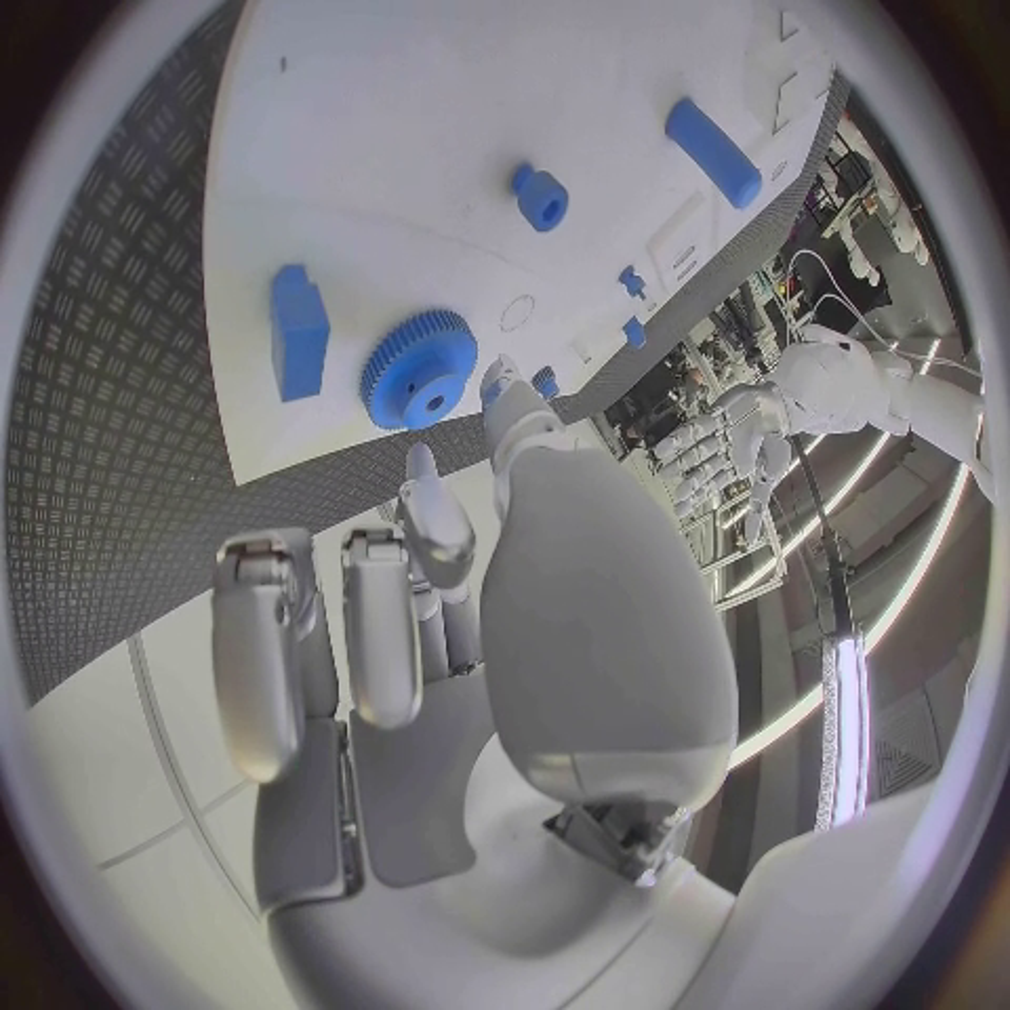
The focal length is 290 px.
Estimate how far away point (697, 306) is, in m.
0.395
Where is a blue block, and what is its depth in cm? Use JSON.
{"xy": [299, 325], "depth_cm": 5.2}
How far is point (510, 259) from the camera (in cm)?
11.1
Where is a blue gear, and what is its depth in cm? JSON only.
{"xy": [421, 367], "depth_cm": 11.7}
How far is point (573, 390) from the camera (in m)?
0.387
